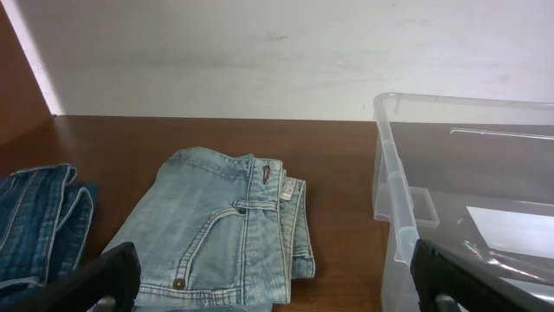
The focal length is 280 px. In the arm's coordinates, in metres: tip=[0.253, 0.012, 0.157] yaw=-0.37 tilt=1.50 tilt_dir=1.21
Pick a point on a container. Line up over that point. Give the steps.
Container: at (464, 177)
Spot straight below the gripper: below the image
Gap right in the image: about 0.258 m
Gap up in the image: about 0.257 m
Image right, in the arm's axes = (cos(yaw), sin(yaw)) = (cos(-0.37), sin(-0.37)) = (0.932, -0.362)
Image up, in the arm's axes = (-sin(yaw), cos(yaw)) = (0.362, 0.932)
Move = gap right * image right + gap up * image up = 0.258 * (0.932, -0.362) + 0.257 * (0.362, 0.932) = (0.333, 0.146) m
New position = tip + move = (0.253, 0.012) + (0.333, 0.146) = (0.586, 0.158) m
Distance to move = sqrt(0.333^2 + 0.146^2) = 0.364 m
Lined up before moving (within 0.02 m)? 0.364 >= 0.02, so no
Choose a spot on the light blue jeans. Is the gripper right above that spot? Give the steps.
Light blue jeans: at (218, 235)
Spot straight below the gripper: below the image
Gap right in the image: about -0.061 m
Gap up in the image: about 0.144 m
Image right, in the arm's axes = (cos(yaw), sin(yaw)) = (cos(-0.37), sin(-0.37)) = (0.932, -0.362)
Image up, in the arm's axes = (-sin(yaw), cos(yaw)) = (0.362, 0.932)
Move = gap right * image right + gap up * image up = -0.061 * (0.932, -0.362) + 0.144 * (0.362, 0.932) = (-0.005, 0.156) m
New position = tip + move = (0.253, 0.012) + (-0.005, 0.156) = (0.248, 0.168) m
Distance to move = sqrt((-0.005)^2 + 0.156^2) = 0.156 m
Lined up (within 0.02 m)? 0.156 >= 0.02, so no
